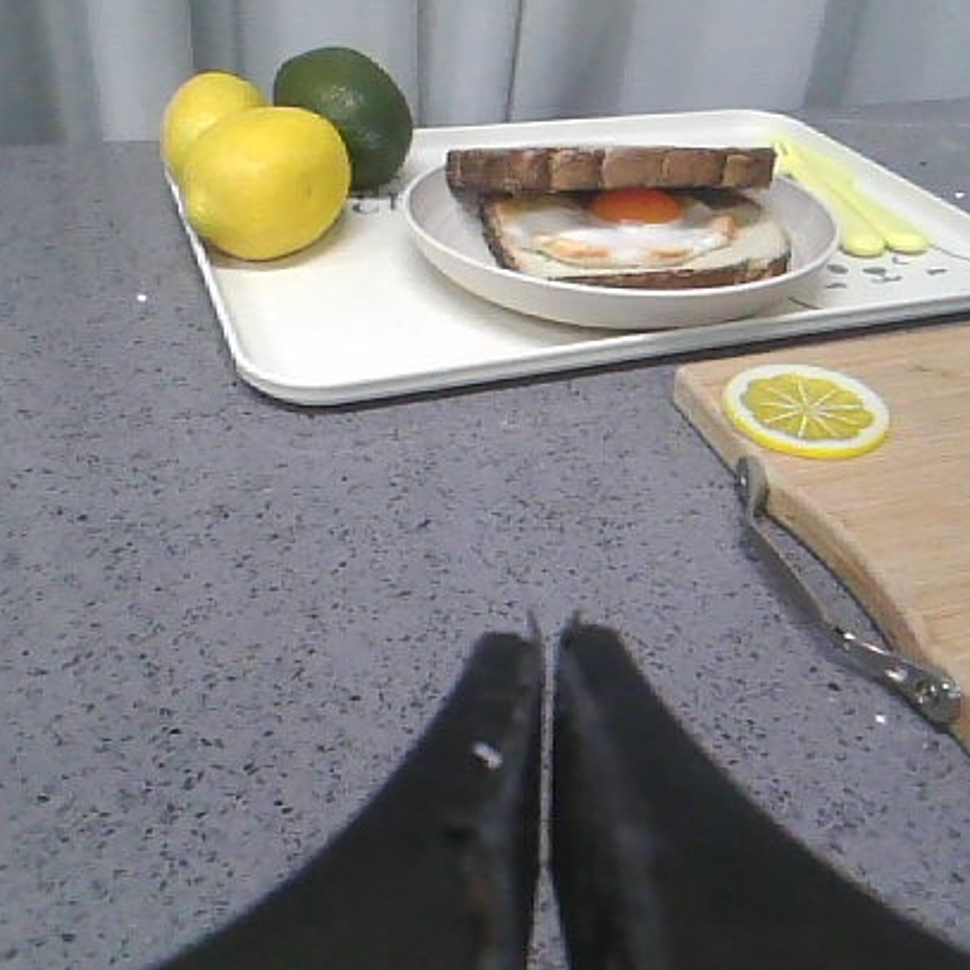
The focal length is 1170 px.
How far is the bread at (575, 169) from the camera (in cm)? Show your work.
Physical size ≈ 15.1 cm
Opposite edges: (446, 169), (773, 169)
Apparent size = 773 − 446 = 327 px
Depth = focal length × physical size / apparent size = 1170 × 15.1 / 327 = 54.0 cm
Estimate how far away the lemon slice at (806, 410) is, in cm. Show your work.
Physical size ≈ 5.7 cm
Opposite edges: (723, 394), (886, 426)
Apparent size = √((886 − 723)² + (426 − 394)²) = 166 px
Depth = focal length × physical size / apparent size = 1170 × 5.7 / 166 = 40.2 cm
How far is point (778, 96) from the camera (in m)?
0.80
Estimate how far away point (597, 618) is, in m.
0.34
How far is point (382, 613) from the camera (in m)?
0.34
